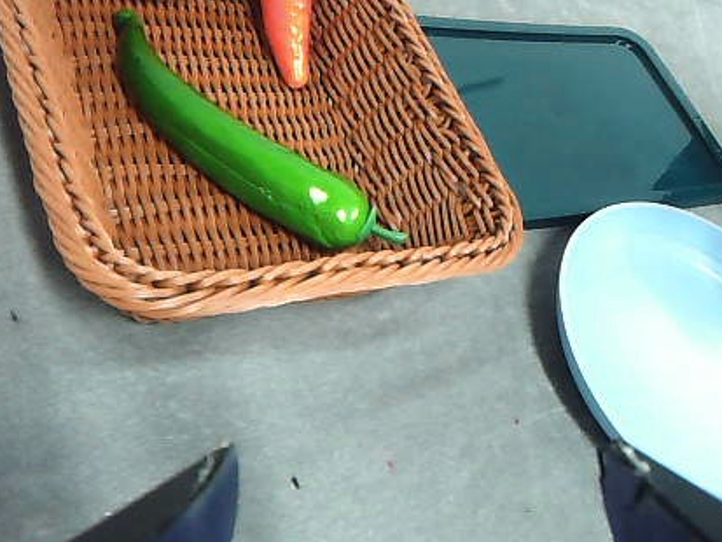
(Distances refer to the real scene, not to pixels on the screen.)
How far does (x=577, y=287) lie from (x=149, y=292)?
0.244 m

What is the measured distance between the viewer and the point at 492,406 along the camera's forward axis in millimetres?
366

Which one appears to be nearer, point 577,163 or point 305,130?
point 305,130

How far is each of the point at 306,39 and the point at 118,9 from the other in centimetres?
9.1

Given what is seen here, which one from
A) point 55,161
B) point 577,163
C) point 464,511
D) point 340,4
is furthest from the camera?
point 577,163

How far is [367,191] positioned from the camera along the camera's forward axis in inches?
15.71

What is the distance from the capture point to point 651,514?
0.344 ft

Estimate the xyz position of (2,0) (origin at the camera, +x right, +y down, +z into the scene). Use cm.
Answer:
(-13.2, -10.0, 31.3)

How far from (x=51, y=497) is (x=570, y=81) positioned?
1.381 ft

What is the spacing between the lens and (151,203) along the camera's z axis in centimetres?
34.8

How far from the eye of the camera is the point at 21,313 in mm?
310

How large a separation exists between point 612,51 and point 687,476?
33.9cm

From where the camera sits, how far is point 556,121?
1.683ft

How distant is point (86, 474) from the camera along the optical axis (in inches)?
11.18

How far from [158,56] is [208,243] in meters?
0.093

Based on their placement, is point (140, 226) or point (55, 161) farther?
point (140, 226)

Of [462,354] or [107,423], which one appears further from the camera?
[462,354]

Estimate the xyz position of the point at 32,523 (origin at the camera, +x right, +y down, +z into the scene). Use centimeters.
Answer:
(-10.8, 8.4, 26.9)

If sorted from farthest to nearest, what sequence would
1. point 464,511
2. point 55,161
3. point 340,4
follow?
1. point 340,4
2. point 464,511
3. point 55,161

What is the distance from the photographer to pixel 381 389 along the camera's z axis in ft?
1.146

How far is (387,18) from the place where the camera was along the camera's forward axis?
41.2 centimetres

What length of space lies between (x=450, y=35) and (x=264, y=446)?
0.317 metres

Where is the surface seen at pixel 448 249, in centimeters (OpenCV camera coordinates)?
(3.6, -0.9, 32.2)
